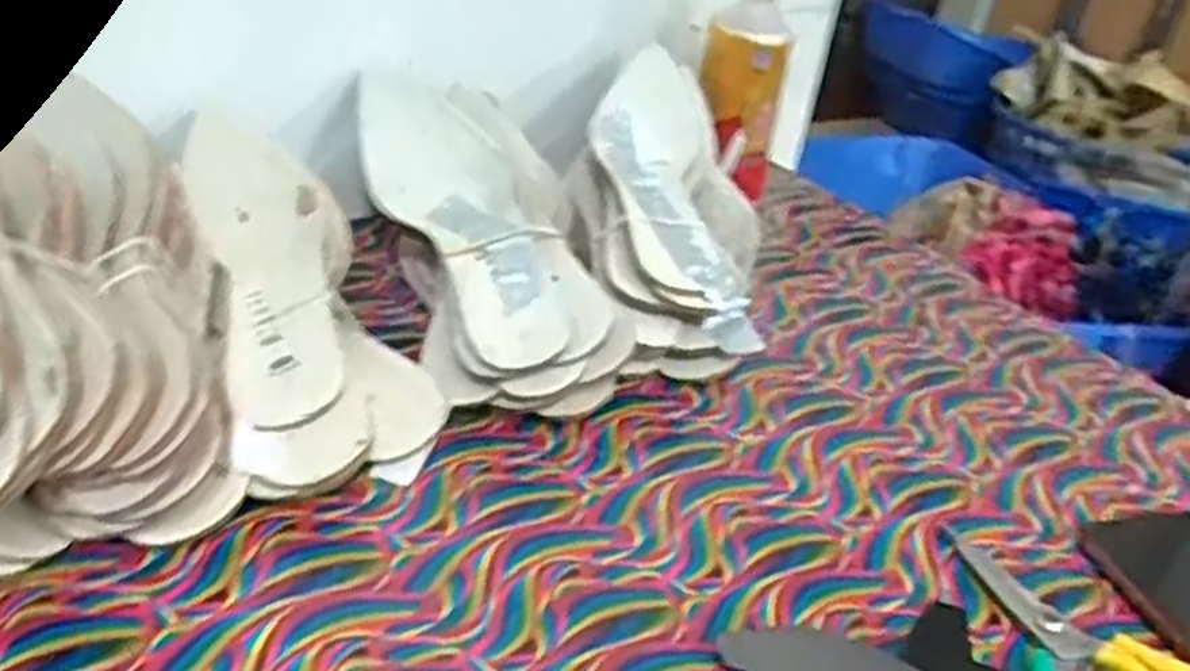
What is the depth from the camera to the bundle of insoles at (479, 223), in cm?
62.7
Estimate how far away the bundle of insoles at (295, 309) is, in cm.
57.2
